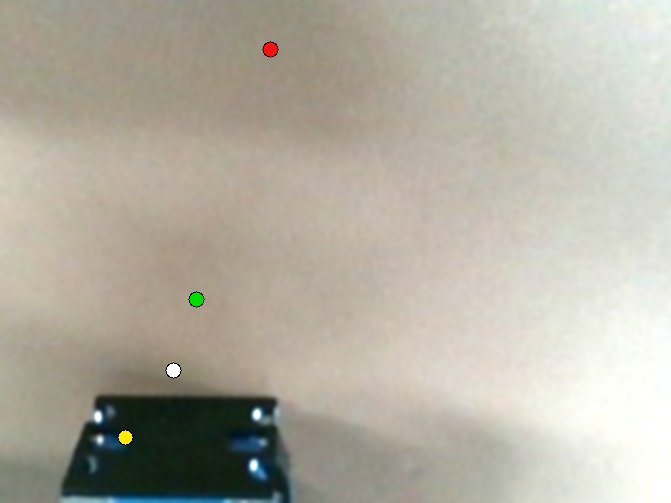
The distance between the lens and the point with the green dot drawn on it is 5.8 inches.
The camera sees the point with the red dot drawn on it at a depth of 5.2 inches.
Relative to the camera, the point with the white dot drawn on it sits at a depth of 6.0 inches.
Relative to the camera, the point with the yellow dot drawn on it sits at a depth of 5.7 inches.
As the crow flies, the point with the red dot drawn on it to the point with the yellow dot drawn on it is 2.6 inches.
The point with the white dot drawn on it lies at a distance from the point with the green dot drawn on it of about 0.6 inches.
